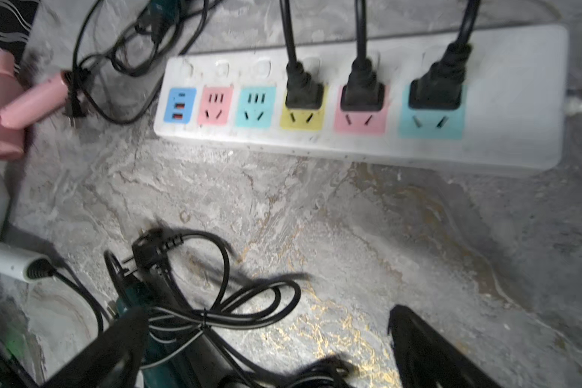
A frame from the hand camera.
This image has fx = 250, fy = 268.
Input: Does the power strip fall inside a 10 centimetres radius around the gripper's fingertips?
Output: no
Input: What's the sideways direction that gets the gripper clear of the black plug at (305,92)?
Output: left
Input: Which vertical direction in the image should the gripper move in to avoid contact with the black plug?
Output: down
